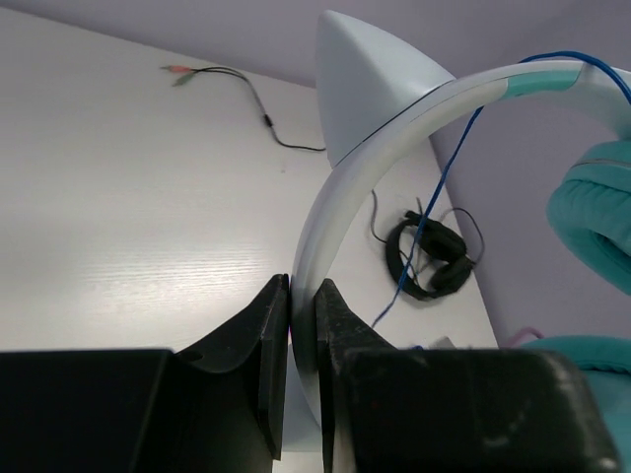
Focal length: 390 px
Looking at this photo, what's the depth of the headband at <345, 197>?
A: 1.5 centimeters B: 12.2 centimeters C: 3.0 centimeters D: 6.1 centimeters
B
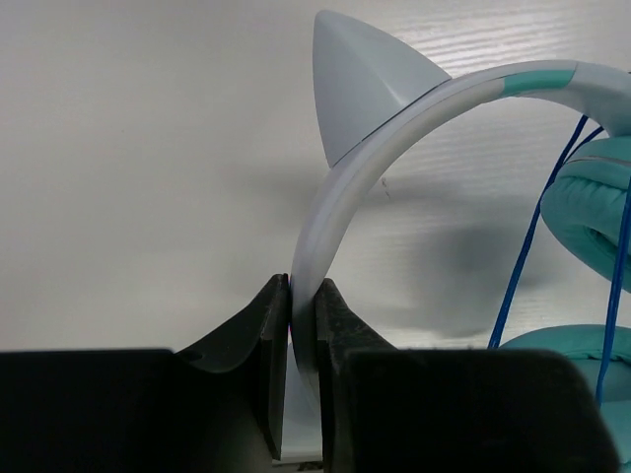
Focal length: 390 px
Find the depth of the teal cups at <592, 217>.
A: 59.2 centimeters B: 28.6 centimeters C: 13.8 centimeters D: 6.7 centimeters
C
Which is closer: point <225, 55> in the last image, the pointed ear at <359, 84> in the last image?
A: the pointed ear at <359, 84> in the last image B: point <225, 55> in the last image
A
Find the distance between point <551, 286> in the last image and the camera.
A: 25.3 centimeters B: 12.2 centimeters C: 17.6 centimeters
A
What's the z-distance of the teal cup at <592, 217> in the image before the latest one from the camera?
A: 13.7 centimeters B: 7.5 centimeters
A
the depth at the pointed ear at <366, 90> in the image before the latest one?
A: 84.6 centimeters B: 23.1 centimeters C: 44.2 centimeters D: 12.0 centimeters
D
